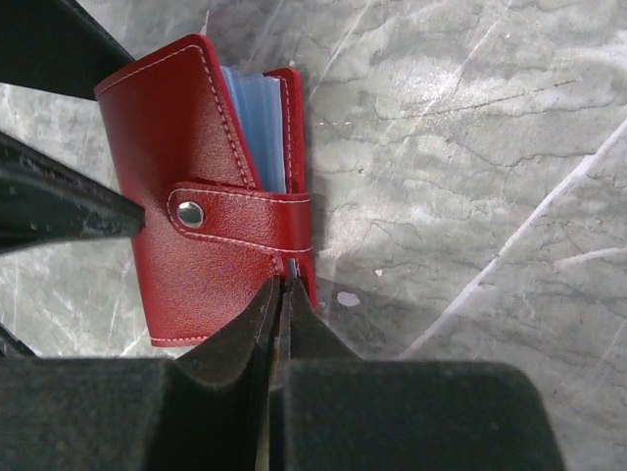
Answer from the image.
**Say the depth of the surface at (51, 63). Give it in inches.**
5.8 inches.

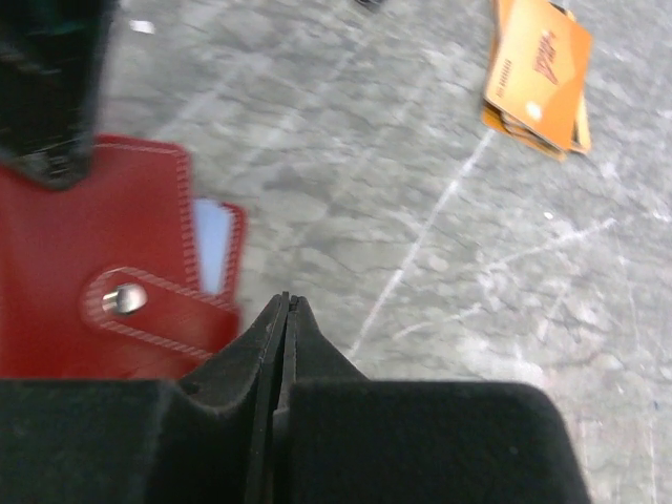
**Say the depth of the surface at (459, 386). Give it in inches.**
1.3 inches.

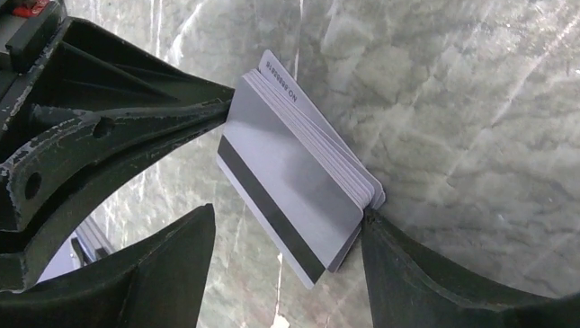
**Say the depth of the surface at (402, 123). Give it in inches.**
5.2 inches.

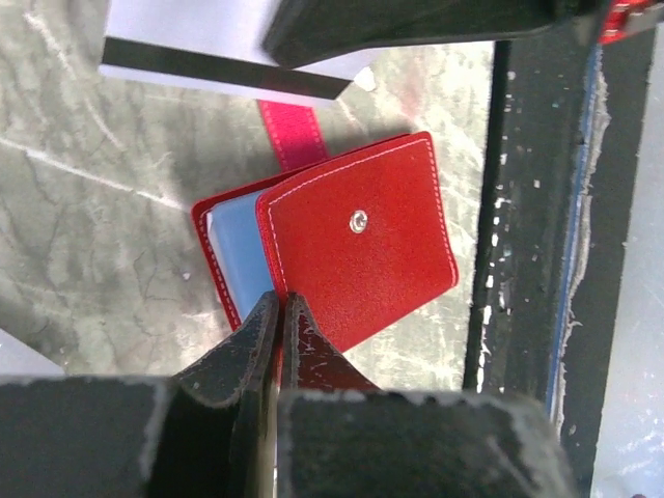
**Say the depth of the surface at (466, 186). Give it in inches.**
8.9 inches.

